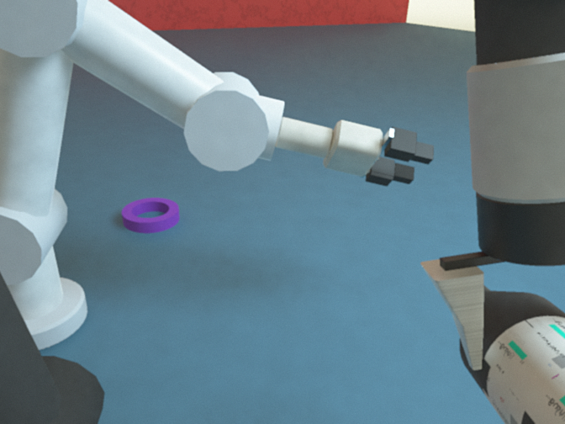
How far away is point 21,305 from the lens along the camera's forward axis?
62.5cm

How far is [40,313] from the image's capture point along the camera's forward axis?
0.641 m

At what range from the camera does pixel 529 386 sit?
25.6 cm

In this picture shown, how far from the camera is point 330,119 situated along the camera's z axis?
1.706 meters

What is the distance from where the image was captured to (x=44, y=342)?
2.066 ft

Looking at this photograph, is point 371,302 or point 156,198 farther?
point 156,198

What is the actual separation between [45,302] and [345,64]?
2446 millimetres

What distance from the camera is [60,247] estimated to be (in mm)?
868

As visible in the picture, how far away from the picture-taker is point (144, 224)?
917 mm

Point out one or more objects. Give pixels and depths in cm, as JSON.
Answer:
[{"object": "bottle", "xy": [553, 368], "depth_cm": 25.2}]

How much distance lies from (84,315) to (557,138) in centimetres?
65.1

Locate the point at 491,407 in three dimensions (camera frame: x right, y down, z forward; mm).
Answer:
(256, 239, 578)

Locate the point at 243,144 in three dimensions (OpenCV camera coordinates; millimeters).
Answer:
(-49, -84, 583)

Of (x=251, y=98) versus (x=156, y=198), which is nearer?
(x=251, y=98)

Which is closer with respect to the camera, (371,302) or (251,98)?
(251,98)

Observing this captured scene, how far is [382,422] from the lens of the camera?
1.812 feet

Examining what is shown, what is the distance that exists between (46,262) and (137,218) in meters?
0.310

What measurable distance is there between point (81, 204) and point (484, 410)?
0.863 metres
